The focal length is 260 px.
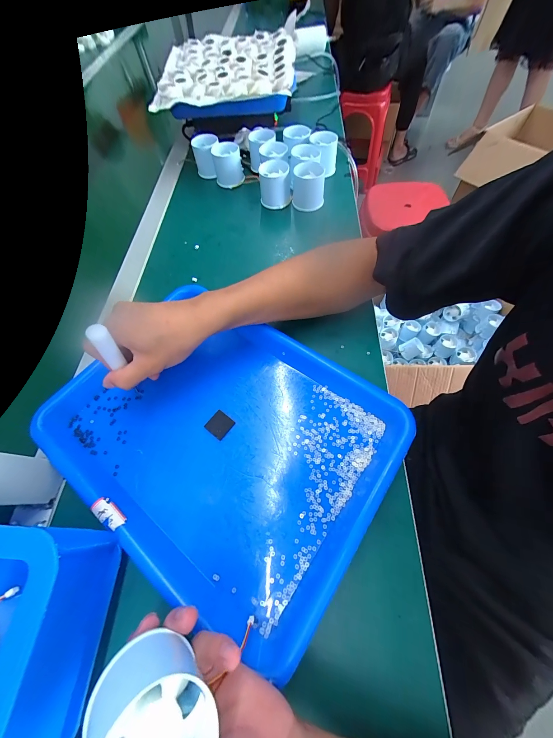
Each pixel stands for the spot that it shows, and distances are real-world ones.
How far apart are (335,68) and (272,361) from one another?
3.385 feet

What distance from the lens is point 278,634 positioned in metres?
0.20

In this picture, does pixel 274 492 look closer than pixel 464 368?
Yes

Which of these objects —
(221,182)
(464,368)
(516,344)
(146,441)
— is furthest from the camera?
(464,368)

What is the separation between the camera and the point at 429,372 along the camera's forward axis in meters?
0.63

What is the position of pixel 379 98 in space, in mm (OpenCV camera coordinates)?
(480, -1256, 1194)

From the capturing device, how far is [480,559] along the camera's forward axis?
1.040ft

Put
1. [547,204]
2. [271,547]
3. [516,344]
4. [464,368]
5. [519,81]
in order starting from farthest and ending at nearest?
[519,81] → [464,368] → [271,547] → [516,344] → [547,204]

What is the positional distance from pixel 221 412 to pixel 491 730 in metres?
0.48

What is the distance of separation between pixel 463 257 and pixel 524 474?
0.20 m

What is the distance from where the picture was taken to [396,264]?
0.857 feet

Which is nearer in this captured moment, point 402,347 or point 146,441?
point 146,441

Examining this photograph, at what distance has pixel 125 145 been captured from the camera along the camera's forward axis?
55.93 inches

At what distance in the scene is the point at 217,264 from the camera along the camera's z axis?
404mm

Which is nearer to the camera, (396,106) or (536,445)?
(536,445)

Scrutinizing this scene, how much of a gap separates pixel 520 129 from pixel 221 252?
1.37 metres

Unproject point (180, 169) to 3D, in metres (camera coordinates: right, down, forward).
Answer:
(-0.199, -0.415, 0.535)

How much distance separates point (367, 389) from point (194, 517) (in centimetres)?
21.4

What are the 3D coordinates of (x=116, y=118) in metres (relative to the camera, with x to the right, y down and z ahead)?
(-0.812, -1.269, 1.301)

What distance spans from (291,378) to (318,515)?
0.470 feet

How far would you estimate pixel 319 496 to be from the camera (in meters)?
0.25

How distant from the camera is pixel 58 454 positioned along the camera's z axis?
264 mm

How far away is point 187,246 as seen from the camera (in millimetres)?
432
